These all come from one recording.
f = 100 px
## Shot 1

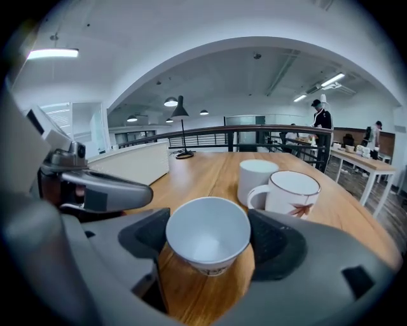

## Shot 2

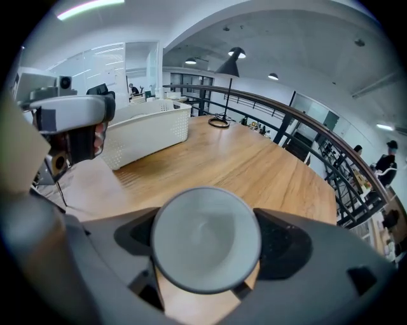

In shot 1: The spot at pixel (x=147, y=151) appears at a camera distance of 29.1 centimeters.
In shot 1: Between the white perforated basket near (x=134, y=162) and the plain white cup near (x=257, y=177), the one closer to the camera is the plain white cup.
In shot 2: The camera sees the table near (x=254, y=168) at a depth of 32.7 centimeters.
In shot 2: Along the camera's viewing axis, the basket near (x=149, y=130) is 25.6 centimeters out.
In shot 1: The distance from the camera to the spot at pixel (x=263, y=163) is 18.9 centimeters.
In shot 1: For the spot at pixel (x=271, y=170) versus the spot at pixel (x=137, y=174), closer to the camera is the spot at pixel (x=271, y=170).
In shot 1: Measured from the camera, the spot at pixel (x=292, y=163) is 40.6 centimeters away.
